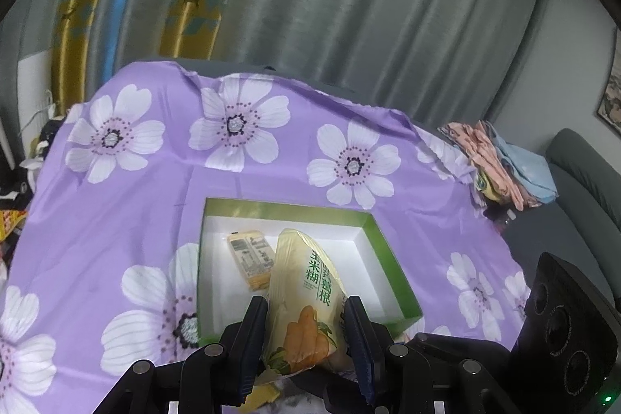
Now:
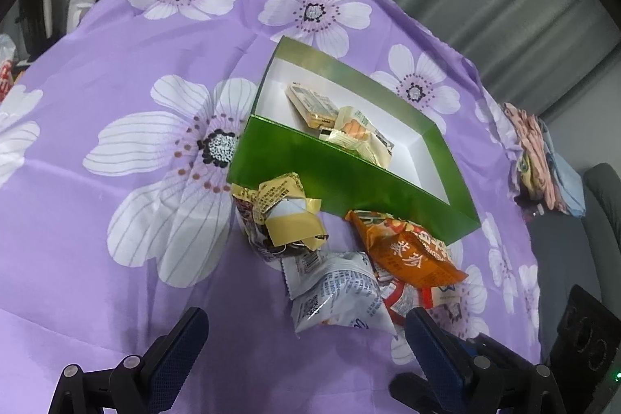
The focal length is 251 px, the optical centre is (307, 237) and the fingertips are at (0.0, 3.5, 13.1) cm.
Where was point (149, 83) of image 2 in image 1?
[118, 281]
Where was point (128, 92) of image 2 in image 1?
[105, 293]
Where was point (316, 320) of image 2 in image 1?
out of view
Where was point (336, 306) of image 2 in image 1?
out of view
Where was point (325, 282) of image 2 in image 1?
out of view
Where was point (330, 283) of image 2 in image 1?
out of view
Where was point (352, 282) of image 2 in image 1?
out of view
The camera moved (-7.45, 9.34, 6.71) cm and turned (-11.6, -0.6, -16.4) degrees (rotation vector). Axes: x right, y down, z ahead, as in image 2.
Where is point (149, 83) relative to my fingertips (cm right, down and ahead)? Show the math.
In image 1: (118, 281)
Lens distortion: too large to triangulate
Depth ~ 18.6 cm
Right of the camera ~ -16.4 cm
Down from the camera ~ -16.1 cm
From the fingertips = (right, down, depth) - fingertips = (-16.4, -16.1, 18.6) - (0.0, 3.5, 13.1) = (-16.4, -19.6, 5.5) cm
Would closing now pinch that exact spot? no
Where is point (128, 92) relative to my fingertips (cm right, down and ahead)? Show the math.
In image 1: (105, 293)
Lens distortion: too large to triangulate
Depth ~ 17.0 cm
Right of the camera ~ -17.8 cm
Down from the camera ~ -14.5 cm
From the fingertips = (right, down, depth) - fingertips = (-17.8, -14.5, 17.0) - (0.0, 3.5, 13.1) = (-17.8, -18.0, 3.9) cm
Would closing now pinch that exact spot? no
